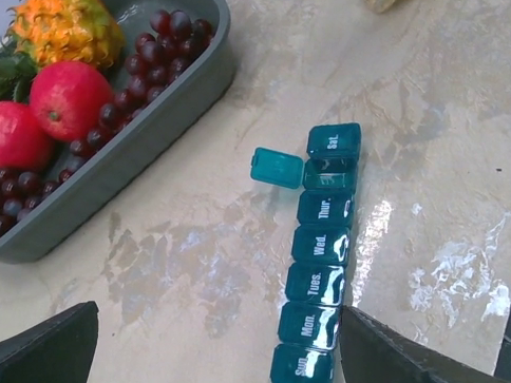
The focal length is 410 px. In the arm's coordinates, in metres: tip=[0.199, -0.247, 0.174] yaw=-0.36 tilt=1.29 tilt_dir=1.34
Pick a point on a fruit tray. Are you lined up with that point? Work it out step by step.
Fruit tray: at (130, 153)
Where the gripper would land, going straight down: (308, 365)
Error right in the image: about -0.142 m
Error up in the image: about 0.190 m
Image right, in the arm's axes = (cos(yaw), sin(yaw)) = (cos(-0.36), sin(-0.36)) = (0.936, -0.352)
Image up, in the arm's axes = (-sin(yaw), cos(yaw)) = (0.352, 0.936)
Move = error right * image right + error up * image up = -0.142 * (0.936, -0.352) + 0.190 * (0.352, 0.936) = (-0.066, 0.228) m
Target = tip + move = (0.199, -0.247) + (-0.066, 0.228) = (0.133, -0.019) m
Distance to move = sqrt((-0.066)^2 + 0.228^2) = 0.237 m
Lined up (within 0.02 m)? 0.237 >= 0.02, so no
